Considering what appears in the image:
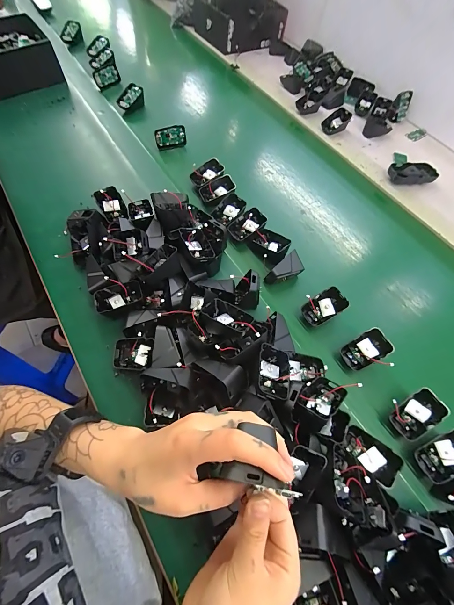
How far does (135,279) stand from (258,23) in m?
0.972

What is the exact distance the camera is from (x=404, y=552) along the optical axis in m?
0.322

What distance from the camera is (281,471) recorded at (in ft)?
0.618

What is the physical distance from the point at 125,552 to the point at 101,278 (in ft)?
1.144

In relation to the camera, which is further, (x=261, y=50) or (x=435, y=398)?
(x=261, y=50)

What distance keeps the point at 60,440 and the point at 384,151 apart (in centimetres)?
88.5

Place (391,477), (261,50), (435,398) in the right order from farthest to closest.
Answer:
(261,50)
(435,398)
(391,477)

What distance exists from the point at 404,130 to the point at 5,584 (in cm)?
109.1

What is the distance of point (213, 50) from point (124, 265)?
3.084 ft

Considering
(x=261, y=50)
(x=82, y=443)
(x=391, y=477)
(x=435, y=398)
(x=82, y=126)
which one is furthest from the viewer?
(x=261, y=50)

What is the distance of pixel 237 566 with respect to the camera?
20.6 cm

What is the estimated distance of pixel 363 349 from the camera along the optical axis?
438 mm

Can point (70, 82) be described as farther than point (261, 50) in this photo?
No

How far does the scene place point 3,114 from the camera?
706mm

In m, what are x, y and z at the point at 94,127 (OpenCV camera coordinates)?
(-0.320, -0.422, 0.686)

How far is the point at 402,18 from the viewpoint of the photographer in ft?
2.329

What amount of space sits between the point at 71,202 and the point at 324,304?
0.524 m

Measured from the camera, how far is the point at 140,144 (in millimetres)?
671

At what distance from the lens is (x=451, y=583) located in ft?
0.916

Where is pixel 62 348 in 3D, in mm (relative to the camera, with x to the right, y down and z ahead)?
(-542, 150, 933)

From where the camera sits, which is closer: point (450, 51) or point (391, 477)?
point (391, 477)

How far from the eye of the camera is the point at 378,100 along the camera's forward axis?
78.6cm

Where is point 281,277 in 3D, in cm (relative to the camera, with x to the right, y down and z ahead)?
(9.2, -4.2, 48.2)
